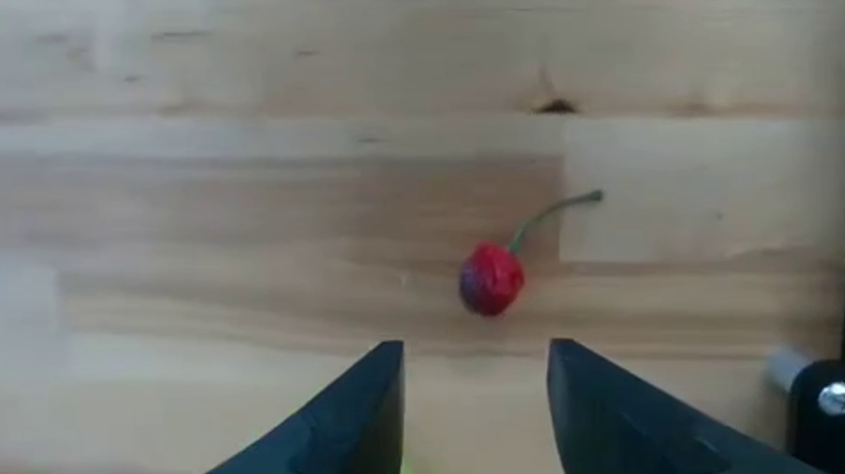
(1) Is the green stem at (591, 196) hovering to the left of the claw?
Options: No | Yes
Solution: No
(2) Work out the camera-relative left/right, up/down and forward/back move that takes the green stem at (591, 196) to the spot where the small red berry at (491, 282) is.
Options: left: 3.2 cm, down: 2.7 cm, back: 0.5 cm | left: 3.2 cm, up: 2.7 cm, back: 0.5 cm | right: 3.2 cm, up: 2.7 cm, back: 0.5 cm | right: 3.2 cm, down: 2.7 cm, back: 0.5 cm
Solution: left: 3.2 cm, down: 2.7 cm, back: 0.5 cm
